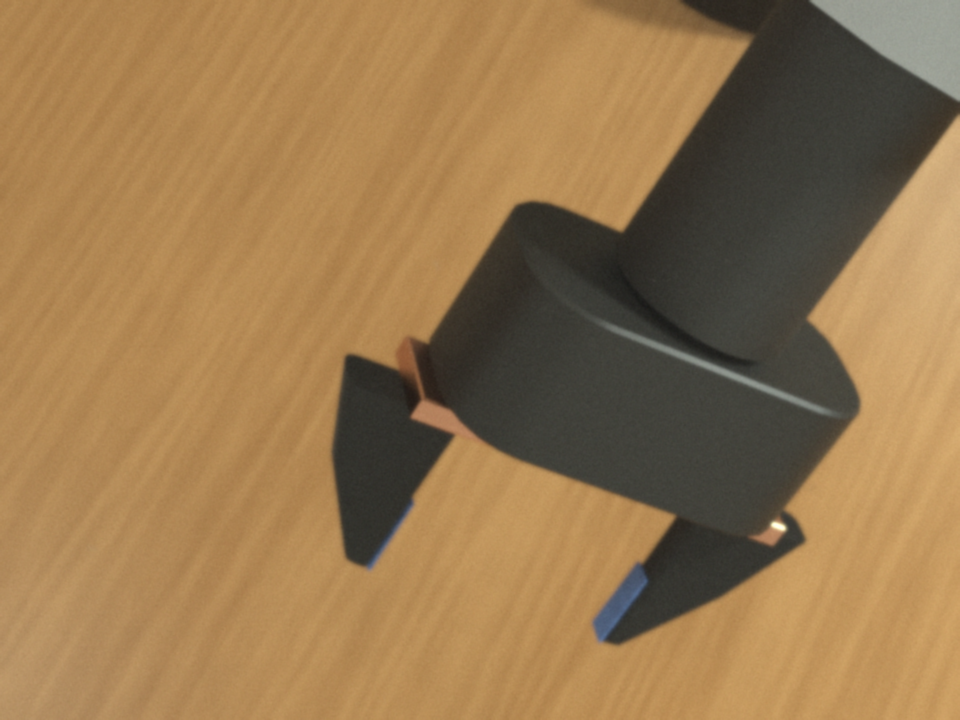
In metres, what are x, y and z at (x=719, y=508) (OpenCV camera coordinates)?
(0.053, 0.033, 0.433)

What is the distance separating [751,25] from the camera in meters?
0.69

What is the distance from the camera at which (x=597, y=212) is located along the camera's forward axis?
67.8 centimetres

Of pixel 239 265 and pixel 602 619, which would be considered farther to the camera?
pixel 239 265

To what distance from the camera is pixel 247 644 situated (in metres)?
0.62

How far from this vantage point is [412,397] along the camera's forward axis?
421mm

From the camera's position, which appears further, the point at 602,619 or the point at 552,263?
the point at 602,619

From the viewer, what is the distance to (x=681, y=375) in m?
0.41

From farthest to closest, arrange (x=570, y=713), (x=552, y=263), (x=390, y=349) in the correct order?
(x=390, y=349) > (x=570, y=713) > (x=552, y=263)

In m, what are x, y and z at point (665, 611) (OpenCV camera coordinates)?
(0.045, 0.061, 0.477)

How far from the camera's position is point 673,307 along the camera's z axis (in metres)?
0.41

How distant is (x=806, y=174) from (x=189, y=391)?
314 mm

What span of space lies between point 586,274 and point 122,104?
1.070ft

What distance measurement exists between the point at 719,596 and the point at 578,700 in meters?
0.15

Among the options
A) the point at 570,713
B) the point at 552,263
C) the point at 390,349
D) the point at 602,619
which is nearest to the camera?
the point at 552,263

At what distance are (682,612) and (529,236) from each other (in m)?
0.12

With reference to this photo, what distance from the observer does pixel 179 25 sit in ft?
2.32

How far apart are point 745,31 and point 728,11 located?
11mm

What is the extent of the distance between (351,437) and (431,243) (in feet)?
0.83

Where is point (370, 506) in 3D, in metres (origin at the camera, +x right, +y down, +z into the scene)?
(-0.024, 0.033, 0.441)

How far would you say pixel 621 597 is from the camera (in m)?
0.48

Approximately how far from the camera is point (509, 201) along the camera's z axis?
2.231ft

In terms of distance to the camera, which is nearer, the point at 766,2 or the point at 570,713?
the point at 570,713
